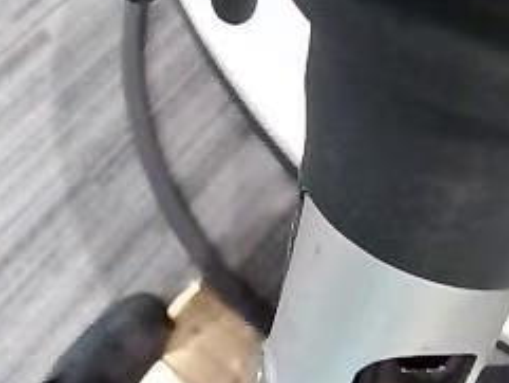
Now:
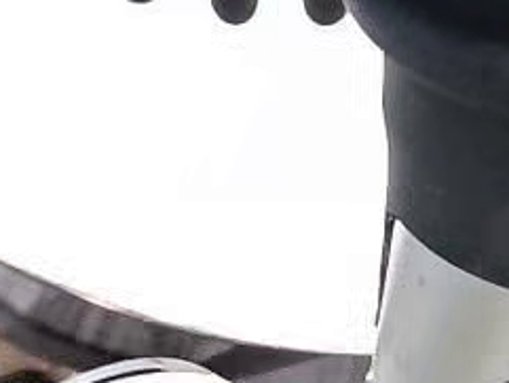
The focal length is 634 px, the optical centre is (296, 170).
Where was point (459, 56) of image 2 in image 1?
on the gripper
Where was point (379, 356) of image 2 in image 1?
on the gripper
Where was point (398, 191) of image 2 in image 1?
on the gripper
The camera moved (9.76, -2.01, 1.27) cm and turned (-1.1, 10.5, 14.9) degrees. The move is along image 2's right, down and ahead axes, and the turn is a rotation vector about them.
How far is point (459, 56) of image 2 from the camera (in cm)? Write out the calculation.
Same point in image 1: it moves with the camera, so can't triangulate
Depth by eye ≈ 5.3 cm
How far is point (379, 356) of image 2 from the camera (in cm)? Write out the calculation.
Same point in image 1: it moves with the camera, so can't triangulate
Depth by eye ≈ 9.0 cm
